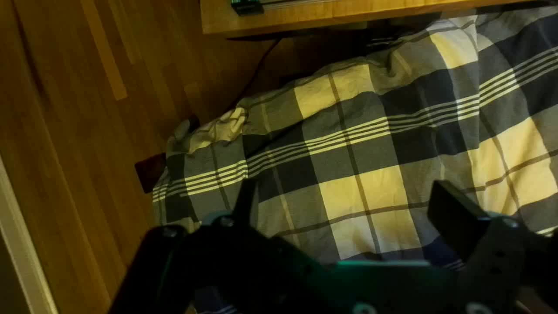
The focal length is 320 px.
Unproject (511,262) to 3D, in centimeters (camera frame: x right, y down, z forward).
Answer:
(6.3, 2.9, 8.8)

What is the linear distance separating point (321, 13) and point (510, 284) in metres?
0.248

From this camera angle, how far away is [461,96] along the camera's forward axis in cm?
39.2

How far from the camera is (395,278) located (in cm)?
9.1

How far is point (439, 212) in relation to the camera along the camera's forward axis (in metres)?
0.150

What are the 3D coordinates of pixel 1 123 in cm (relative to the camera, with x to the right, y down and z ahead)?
(-91.4, -11.4, 104.7)

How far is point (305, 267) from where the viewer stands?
87mm

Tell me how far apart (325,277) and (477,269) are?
0.041 m

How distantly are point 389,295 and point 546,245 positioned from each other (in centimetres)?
7.0

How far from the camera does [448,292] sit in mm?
83

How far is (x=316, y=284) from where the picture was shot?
7.8 cm

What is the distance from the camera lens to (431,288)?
87 mm

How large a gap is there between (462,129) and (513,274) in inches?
14.00

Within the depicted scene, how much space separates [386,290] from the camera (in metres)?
0.086

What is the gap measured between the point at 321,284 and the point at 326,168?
0.359m

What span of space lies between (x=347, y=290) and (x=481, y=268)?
0.127ft

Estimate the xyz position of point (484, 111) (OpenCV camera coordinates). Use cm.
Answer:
(25.3, -5.8, 39.8)

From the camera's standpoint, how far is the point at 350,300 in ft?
0.237
